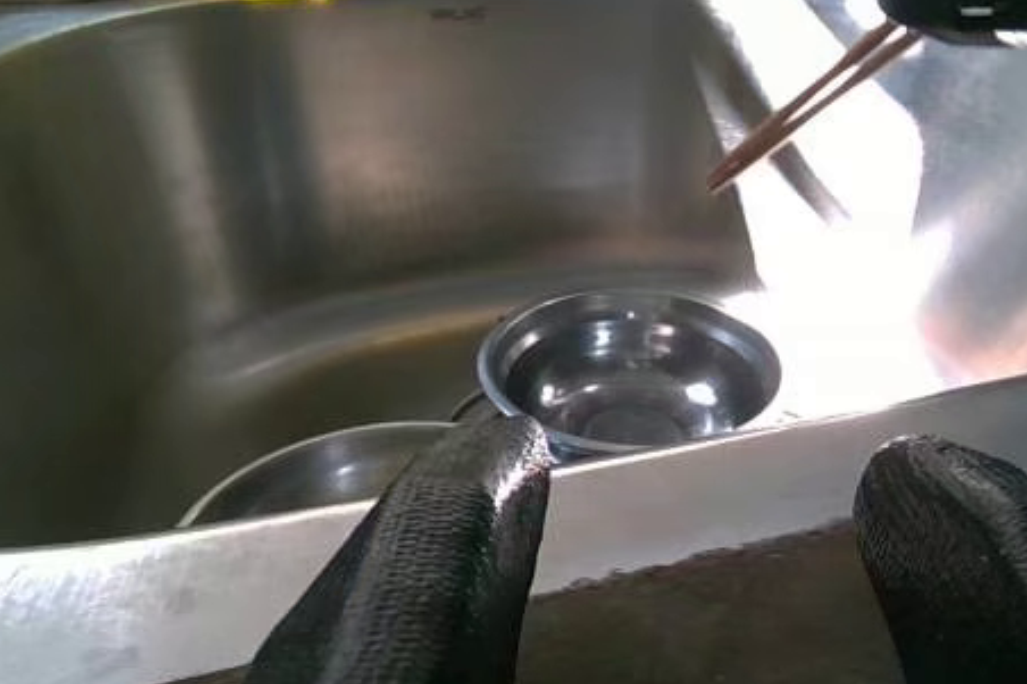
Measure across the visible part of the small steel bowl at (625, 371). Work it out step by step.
Physical size ≈ 15.7 cm
Endpoints: (481, 382), (778, 360)
Size in the image = √((778 - 481)² + (382 - 360)²) = 298 px
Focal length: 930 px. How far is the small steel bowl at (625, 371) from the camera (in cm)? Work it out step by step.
Distance = focal length · physical size / size in the image = 930 · 15.7 / 298 = 49.0 cm
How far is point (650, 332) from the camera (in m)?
0.52
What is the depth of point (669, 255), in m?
0.60
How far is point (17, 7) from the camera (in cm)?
43.2
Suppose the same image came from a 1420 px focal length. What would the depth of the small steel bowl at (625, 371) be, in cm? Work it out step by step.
Distance = focal length · physical size / size in the image = 1420 · 15.7 / 298 = 74.8 cm
